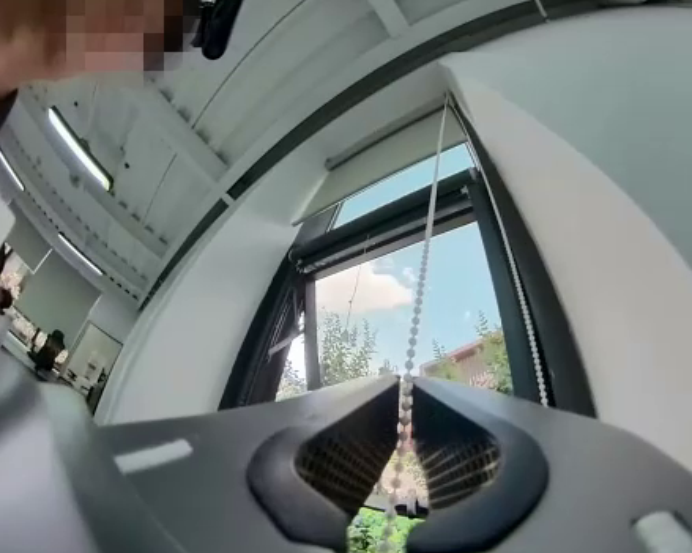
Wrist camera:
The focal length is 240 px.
If you measured straight from pixel (279, 227) to pixel (254, 196) with a ruler, what would you get?
5.8 in

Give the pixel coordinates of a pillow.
I don't see any pillow in this image.

How much distance lies between the pale roller blind at pixel (379, 164) and pixel (265, 186), point to point?
17.6 in

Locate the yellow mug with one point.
No yellow mug in view, so I can't say.

